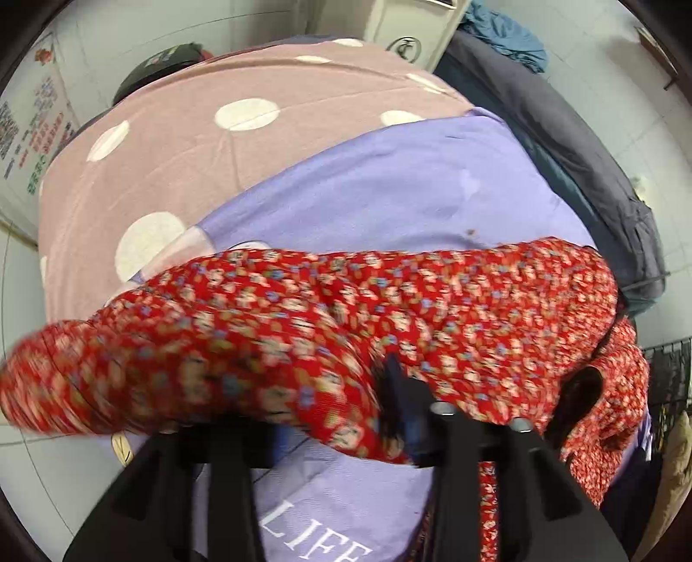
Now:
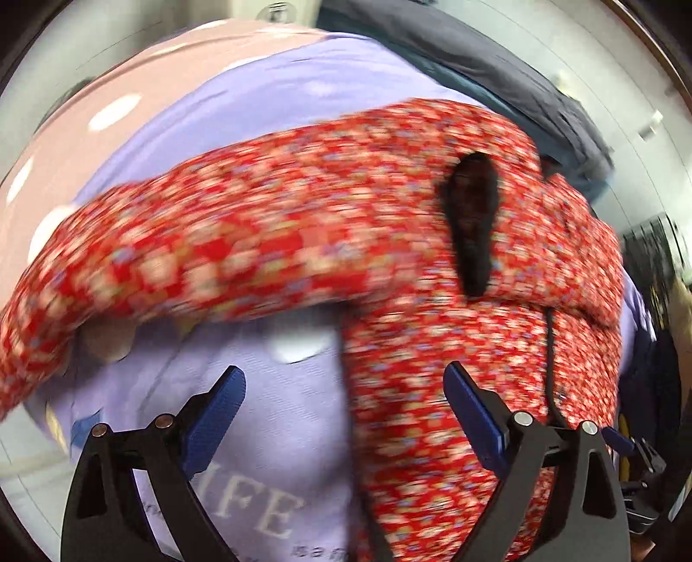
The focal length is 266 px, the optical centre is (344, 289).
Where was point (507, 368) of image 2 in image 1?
hidden
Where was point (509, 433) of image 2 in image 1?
on the gripper
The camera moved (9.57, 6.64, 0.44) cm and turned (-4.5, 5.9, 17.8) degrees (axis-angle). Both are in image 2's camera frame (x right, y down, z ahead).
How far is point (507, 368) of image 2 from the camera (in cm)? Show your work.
In image 1: hidden, so can't triangulate
Depth: about 16.2 cm
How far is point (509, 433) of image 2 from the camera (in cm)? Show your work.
In image 1: it moves with the camera, so can't triangulate
Depth: about 6.3 cm
